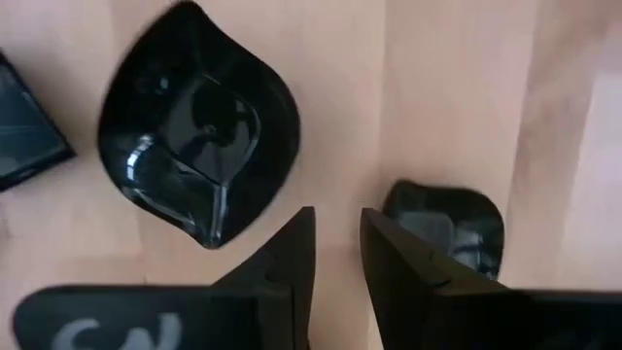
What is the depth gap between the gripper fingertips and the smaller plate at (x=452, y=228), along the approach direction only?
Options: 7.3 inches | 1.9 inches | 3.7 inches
1.9 inches
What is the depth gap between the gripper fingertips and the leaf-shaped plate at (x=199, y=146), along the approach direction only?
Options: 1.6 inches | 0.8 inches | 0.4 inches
1.6 inches
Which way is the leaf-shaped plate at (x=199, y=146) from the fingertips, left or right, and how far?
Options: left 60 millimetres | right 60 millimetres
left 60 millimetres
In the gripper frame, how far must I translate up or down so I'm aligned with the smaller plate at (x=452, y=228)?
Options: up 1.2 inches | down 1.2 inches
down 1.2 inches
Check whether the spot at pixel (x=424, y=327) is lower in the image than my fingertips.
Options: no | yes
yes
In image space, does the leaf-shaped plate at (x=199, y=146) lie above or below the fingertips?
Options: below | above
above
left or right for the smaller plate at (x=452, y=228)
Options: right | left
right
